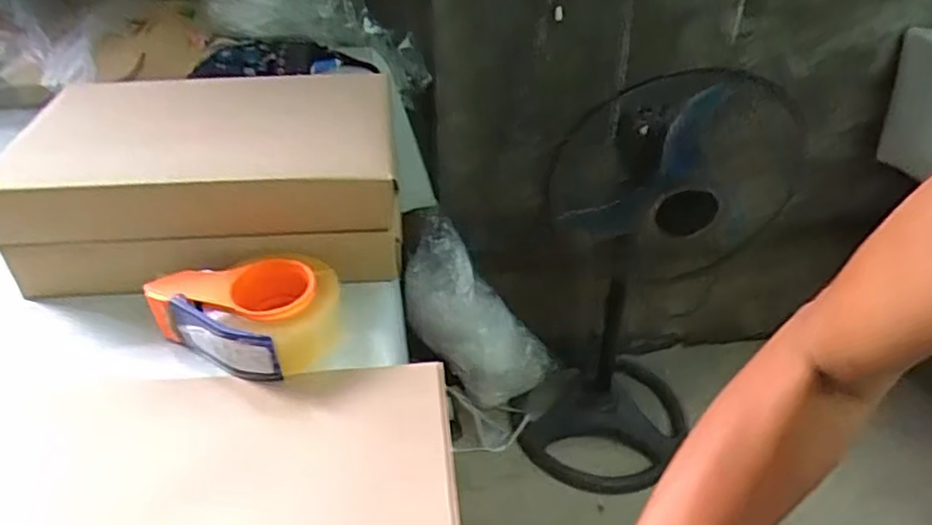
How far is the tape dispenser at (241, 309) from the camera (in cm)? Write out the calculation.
Edge pixels: (153, 316), (340, 285)
Actual size ~ 18.0 cm
Size in the image = sqrt((340 - 153)**2 + (316 - 285)**2) = 190 px
Focal length ~ 670 px
Depth = focal length * actual size / size in the image = 670 * 18.0 / 190 = 63.5 cm
